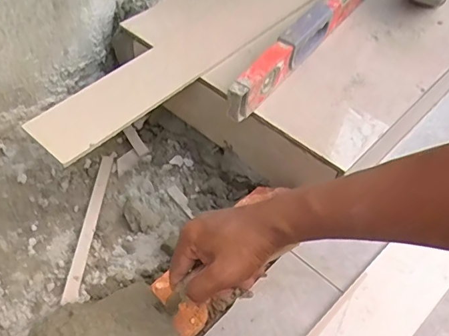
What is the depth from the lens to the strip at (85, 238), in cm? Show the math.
Opposite edges: (106, 156), (68, 302)
Actual size across the view ≈ 22.9 cm
Size in pixels = sqrt((106 - 68)^2 + (302 - 156)^2) = 151 px
Focal length ≈ 470 px
Distance from the camera = focal length * actual size / size in pixels = 470 * 22.9 / 151 = 71.3 cm
